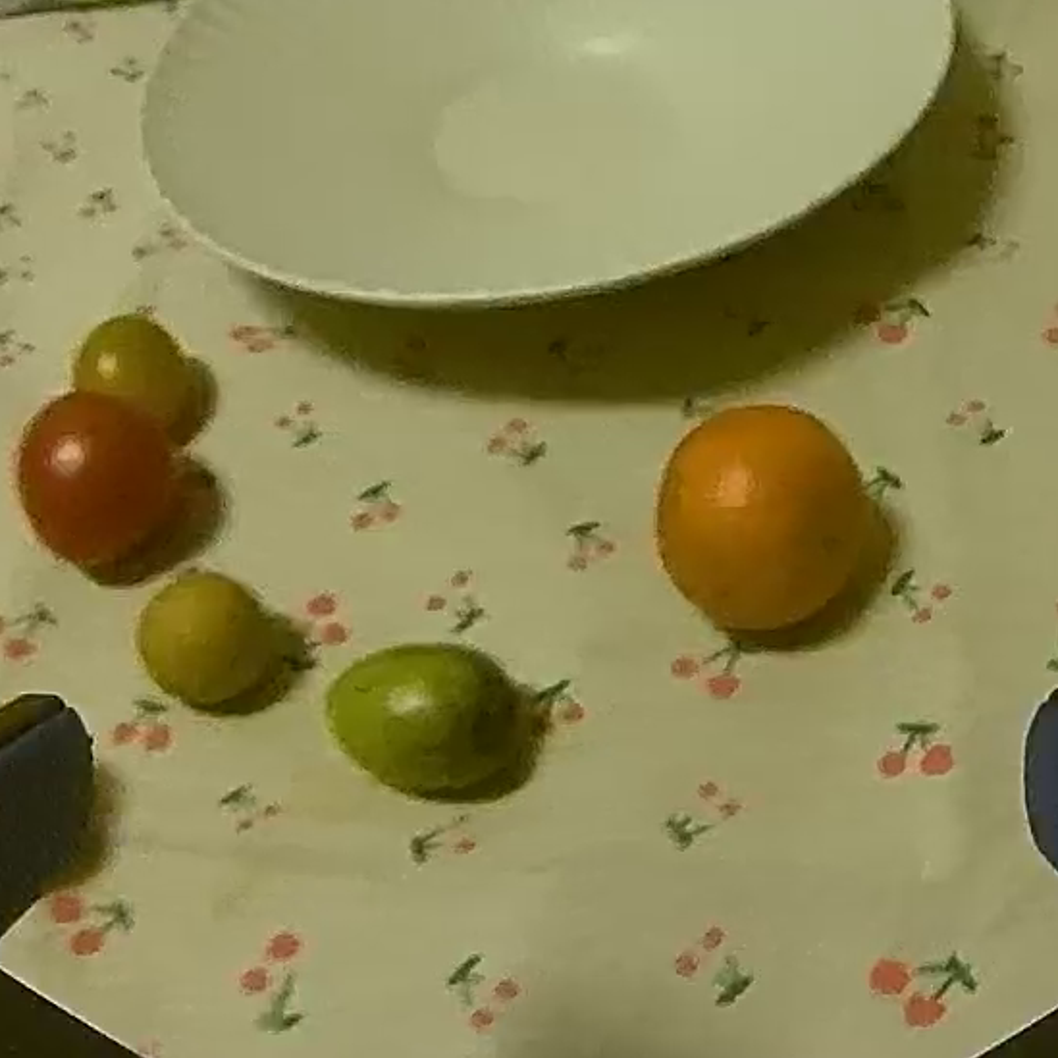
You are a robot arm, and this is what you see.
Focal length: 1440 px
(1) For someone facing the camera, would it be right to tell them the red tomato at (95,467) is on their left compared to the green fruit at (426,717)?
A: yes B: no
Solution: B
(2) To touch the red tomato at (95,467) and then the green fruit at (426,717), should the gripper travel to the left or right?
A: right B: left
Solution: A
